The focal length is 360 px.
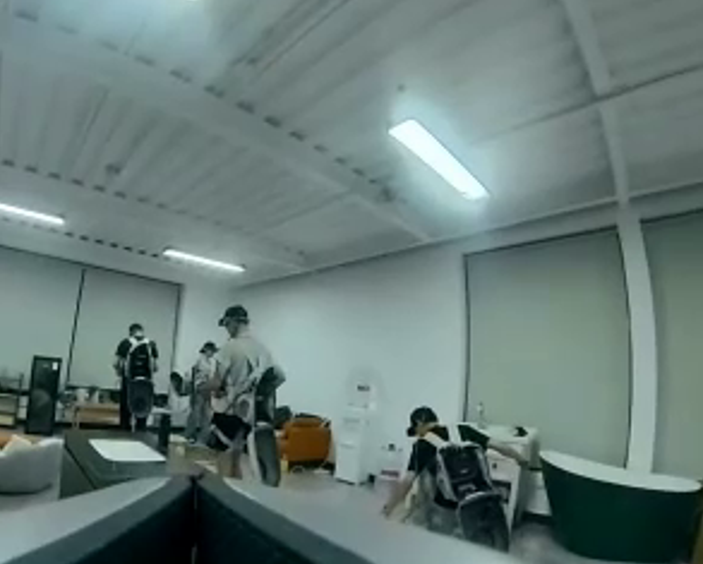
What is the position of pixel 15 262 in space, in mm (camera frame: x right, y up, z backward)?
(-4500, 342, -3545)

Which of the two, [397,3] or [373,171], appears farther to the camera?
[373,171]

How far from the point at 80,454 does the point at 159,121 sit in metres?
2.24

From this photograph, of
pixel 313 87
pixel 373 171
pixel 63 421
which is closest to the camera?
pixel 313 87

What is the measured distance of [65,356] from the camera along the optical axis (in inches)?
153.71

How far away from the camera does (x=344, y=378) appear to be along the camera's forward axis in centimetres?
453.1

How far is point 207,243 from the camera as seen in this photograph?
167.08 inches

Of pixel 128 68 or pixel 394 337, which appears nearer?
pixel 128 68

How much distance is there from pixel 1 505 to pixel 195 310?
426.9cm

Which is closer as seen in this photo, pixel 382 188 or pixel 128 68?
pixel 128 68

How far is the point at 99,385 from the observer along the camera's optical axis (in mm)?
4187

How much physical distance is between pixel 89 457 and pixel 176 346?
4357 millimetres

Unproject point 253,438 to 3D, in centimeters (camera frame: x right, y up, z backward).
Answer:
(-60.4, -105.2, -226.0)

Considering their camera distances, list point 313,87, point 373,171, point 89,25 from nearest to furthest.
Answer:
point 89,25
point 313,87
point 373,171

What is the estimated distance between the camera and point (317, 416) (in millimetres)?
4610

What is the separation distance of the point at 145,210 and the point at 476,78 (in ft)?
10.79

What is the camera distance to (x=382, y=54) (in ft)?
6.32

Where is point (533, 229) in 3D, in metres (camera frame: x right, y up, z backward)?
(1.788, 0.505, -3.680)

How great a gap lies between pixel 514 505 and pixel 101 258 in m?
5.68

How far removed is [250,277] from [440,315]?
305.6 centimetres

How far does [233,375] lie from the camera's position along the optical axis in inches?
91.95

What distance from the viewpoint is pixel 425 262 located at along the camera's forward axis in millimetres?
4278

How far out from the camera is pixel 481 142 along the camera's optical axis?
2772 mm
